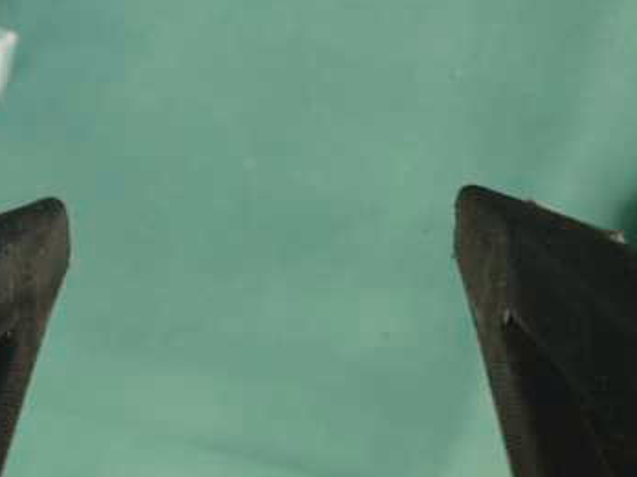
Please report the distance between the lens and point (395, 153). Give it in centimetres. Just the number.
32.0

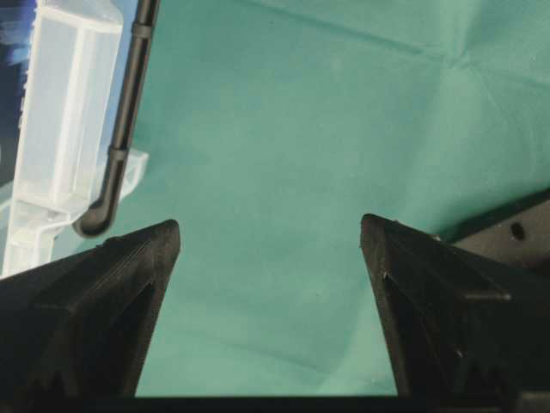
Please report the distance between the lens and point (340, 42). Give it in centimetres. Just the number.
28.7

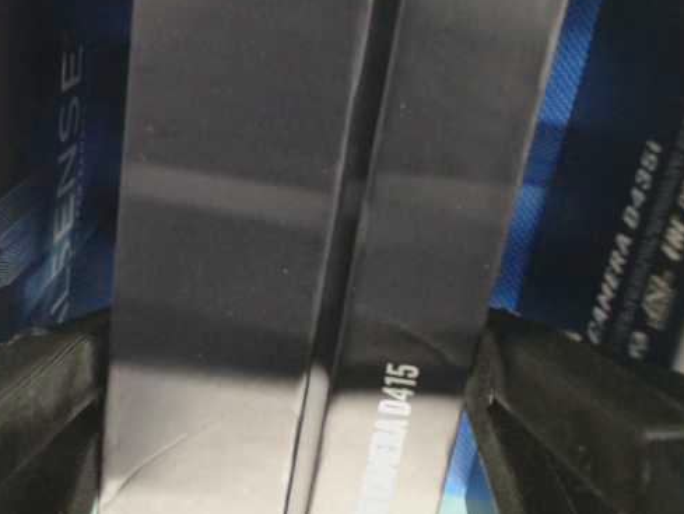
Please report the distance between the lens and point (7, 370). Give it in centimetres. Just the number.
11.3

